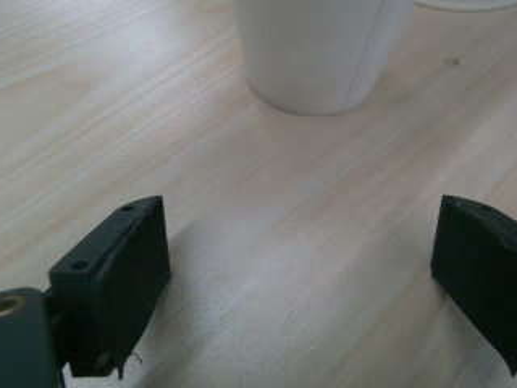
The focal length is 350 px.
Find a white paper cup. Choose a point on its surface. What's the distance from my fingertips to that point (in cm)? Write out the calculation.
Where the fingertips would meet: at (295, 217), depth: about 11.4 cm
White paper cup: at (319, 44), depth: about 10.3 cm
Forward = object depth - fingertip depth = 10.3 - 11.4 = -1.1 cm
Right of the fingertips: about 0.6 cm
Down from the fingertips: about -5.1 cm
Total distance = sqrt(forward^2 + right^2 + down^2) = sqrt((-1.1)^2 + 0.6^2 + (-5.1)^2) = 5.3 cm
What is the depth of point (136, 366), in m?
0.09
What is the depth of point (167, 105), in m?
0.14
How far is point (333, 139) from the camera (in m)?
0.13
